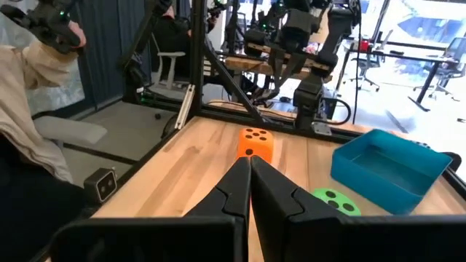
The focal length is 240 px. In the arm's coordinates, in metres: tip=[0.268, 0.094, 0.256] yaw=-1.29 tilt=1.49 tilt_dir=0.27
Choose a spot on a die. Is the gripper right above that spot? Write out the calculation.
Die: at (256, 138)
Spot straight below the gripper: below the picture
Offset right in the picture ≈ 0.055 m
Offset up in the picture ≈ 0.385 m
Picture right, in the arm's axes = (cos(yaw), sin(yaw)) = (cos(-1.29), sin(-1.29)) = (0.277, -0.961)
Picture up, in the arm's axes = (-sin(yaw), cos(yaw)) = (0.961, 0.277)
Move = offset right · picture right + offset up · picture up = 0.055 · (0.277, -0.961) + 0.385 · (0.961, 0.277) = (0.385, 0.054) m
Target = tip + move = (0.268, 0.094) + (0.385, 0.054) = (0.653, 0.148) m
Length of the move = √(0.385² + 0.054²) = 0.389 m
Lined up (within 0.02 m)? 0.389 ≥ 0.02, so no
